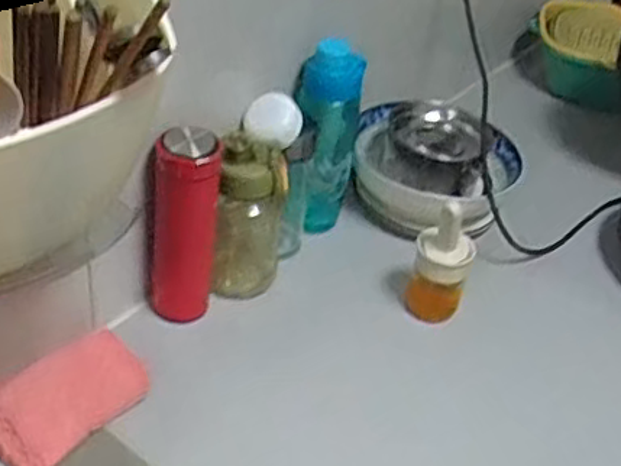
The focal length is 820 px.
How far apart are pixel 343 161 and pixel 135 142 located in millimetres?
416

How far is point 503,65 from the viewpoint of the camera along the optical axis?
1471mm

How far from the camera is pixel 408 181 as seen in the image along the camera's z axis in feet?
3.467

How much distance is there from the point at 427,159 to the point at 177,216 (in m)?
0.365

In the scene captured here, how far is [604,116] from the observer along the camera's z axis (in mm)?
1337

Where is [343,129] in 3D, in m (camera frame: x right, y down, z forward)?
(0.040, -0.123, 0.978)

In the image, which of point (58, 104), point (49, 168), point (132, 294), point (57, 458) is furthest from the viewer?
point (132, 294)

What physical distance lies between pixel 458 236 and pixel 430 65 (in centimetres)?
40.3

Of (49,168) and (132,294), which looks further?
(132,294)

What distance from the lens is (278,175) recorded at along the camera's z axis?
873mm

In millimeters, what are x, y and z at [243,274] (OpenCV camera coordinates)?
(-77, 48, 954)

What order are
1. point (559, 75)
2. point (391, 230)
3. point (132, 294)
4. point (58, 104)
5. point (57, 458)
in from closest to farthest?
point (58, 104) → point (57, 458) → point (132, 294) → point (391, 230) → point (559, 75)

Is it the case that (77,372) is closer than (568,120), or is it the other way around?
(77,372)

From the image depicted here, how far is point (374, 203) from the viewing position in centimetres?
108.1

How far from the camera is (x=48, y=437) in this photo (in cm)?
75.1

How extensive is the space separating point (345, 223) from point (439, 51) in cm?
31.8

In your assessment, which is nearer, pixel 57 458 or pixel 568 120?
pixel 57 458

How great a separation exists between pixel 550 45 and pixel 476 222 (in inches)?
20.06

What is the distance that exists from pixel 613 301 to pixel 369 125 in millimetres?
392

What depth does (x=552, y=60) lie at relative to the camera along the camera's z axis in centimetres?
139.2

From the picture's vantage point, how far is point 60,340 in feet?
2.744

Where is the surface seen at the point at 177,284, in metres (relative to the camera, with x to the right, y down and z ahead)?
(-0.146, 0.056, 0.895)

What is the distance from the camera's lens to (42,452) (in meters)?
0.744
